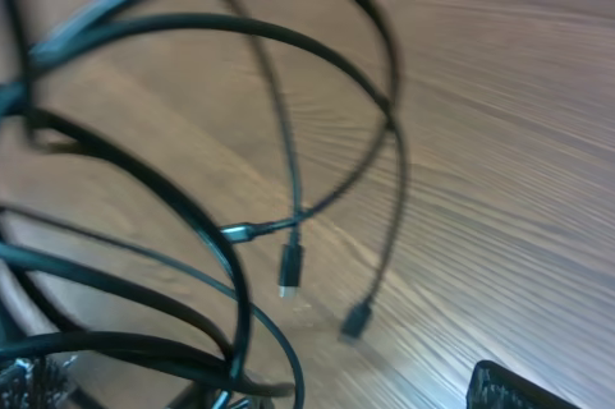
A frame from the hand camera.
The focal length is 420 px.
The lateral correction needed for the small plug at (356, 321) is to the right.
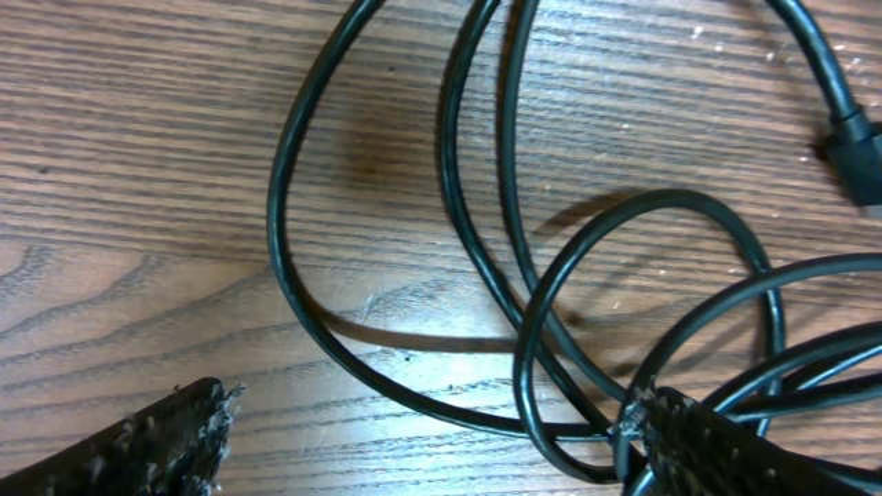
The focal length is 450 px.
The lateral correction needed for the small plug is to the right.
